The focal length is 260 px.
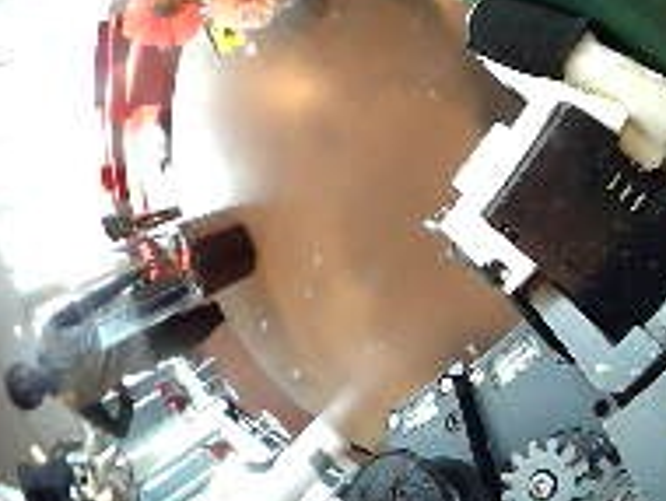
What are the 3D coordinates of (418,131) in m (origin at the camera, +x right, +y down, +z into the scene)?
(0.063, -0.088, 0.176)

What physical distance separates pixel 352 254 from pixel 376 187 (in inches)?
3.04

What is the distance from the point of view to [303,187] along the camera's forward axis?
278mm

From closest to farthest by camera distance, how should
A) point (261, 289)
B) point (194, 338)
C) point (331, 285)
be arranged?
point (331, 285) → point (261, 289) → point (194, 338)

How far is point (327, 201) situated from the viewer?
0.862 ft

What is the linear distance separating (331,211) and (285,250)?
10.4cm

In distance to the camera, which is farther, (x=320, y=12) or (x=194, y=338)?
(x=194, y=338)

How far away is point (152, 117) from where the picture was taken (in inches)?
56.75

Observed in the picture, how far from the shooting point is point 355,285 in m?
0.282

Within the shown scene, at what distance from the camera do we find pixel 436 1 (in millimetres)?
124

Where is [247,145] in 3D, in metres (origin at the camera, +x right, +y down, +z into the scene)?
(-0.113, -0.131, 0.318)

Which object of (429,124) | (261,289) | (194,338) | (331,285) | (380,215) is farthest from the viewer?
(194,338)

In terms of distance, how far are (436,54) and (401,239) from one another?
5.95 inches

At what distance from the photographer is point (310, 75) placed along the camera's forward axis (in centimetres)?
21.7

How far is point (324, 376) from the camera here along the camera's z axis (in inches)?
16.20

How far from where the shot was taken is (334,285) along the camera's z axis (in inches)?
11.97

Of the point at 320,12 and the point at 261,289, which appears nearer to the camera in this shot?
the point at 320,12

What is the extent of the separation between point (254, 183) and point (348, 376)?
293mm

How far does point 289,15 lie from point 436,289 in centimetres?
30.4

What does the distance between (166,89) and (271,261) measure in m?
1.535

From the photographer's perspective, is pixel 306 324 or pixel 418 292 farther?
pixel 306 324

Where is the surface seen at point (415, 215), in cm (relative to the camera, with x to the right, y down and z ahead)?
(6.6, -2.7, 20.6)

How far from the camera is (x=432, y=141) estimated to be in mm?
173
